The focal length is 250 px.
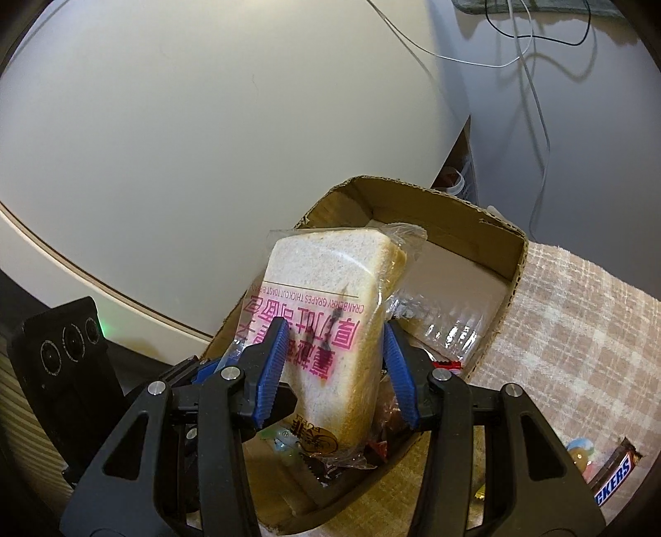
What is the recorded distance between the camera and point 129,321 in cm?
15.6

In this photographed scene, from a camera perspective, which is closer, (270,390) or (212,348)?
(270,390)

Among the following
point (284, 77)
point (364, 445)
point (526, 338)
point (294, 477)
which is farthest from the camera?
point (284, 77)

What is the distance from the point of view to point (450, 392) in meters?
0.07

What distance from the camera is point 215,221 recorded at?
0.20m

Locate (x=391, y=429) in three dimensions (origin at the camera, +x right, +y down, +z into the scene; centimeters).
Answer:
(3.1, 8.9, 11.1)

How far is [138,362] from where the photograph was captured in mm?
161

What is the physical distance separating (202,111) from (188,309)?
0.17 m

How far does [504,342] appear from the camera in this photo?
145mm

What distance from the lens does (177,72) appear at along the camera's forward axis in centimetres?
12.4

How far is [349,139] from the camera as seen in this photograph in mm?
262

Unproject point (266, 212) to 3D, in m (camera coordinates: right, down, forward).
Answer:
(-0.061, -0.045, 0.227)

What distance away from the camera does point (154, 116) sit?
129mm

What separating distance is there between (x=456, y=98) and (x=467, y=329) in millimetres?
464

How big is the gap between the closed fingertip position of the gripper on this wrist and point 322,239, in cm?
4.9

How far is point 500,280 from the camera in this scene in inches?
6.45

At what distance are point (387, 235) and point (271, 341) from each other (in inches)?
2.77

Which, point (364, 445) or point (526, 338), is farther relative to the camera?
point (526, 338)

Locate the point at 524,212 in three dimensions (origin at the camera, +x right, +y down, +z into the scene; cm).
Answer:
(55.7, -14.2, 57.7)

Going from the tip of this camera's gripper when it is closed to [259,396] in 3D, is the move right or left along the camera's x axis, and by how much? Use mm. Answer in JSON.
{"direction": "left", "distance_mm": 24}

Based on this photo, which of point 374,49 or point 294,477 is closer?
point 294,477

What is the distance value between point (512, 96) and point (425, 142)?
0.25 meters

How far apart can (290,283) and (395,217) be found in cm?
13.4

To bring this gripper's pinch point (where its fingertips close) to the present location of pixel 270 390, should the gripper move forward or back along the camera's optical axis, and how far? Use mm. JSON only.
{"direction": "back", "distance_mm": 52}

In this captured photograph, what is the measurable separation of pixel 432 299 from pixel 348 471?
149 mm

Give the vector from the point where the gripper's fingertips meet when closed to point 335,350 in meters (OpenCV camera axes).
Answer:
(0.000, 0.002, -0.023)

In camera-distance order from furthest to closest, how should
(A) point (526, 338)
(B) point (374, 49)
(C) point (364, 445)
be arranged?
(B) point (374, 49)
(A) point (526, 338)
(C) point (364, 445)
